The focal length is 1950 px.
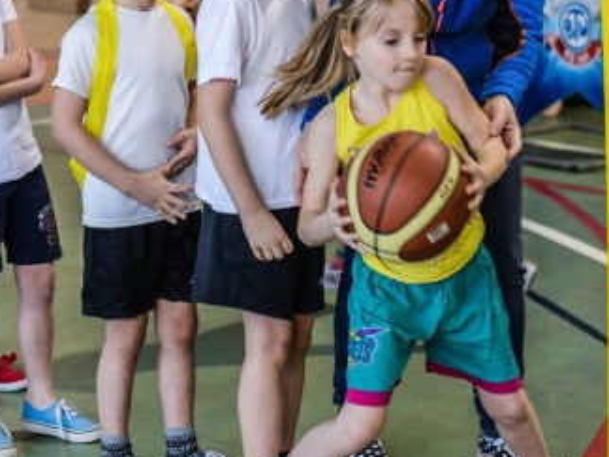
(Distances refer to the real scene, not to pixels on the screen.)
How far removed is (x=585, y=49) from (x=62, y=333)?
12.6 ft

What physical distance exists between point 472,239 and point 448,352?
10.9 inches

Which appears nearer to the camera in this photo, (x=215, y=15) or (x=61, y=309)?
(x=215, y=15)

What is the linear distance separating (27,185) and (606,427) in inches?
69.8

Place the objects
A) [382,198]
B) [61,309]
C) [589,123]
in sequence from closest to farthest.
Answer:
[382,198] → [61,309] → [589,123]

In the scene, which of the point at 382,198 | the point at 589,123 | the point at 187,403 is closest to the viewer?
the point at 382,198

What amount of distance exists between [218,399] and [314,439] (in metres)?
1.36

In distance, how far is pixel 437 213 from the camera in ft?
13.8

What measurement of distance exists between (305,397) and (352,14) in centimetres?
176

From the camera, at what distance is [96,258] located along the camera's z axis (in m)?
4.98

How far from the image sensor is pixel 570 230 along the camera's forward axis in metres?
7.86

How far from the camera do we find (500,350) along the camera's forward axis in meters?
4.50

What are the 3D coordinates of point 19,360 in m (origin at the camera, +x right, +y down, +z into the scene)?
(-0.91, 0.42, 6.27)

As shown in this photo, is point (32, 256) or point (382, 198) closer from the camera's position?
point (382, 198)

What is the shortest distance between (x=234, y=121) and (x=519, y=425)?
995 mm

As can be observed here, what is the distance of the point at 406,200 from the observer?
4186 millimetres

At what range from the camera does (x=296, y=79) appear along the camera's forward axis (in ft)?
14.8

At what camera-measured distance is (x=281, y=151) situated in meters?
4.63

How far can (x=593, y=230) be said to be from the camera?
786 centimetres

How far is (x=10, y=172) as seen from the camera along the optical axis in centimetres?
534

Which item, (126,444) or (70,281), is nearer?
(126,444)

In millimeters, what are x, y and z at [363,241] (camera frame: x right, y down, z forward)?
(131, 29, 4301)

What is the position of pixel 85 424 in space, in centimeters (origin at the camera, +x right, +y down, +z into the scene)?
(-62, 55, 554)
